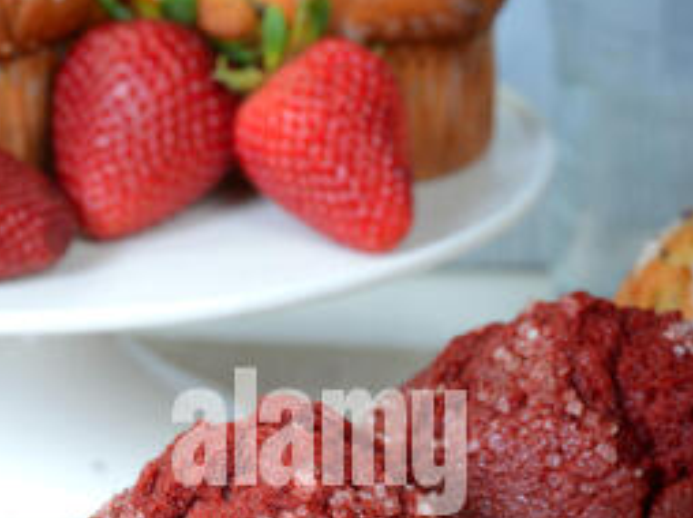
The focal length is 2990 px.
Question: Distance of the red strawberry at (140, 124) from the lens? Tell me briefly.
Answer: 62.8 cm.

Question: Width of the red strawberry at (140, 124) greater than 2 cm? Reply YES or NO.
Answer: YES

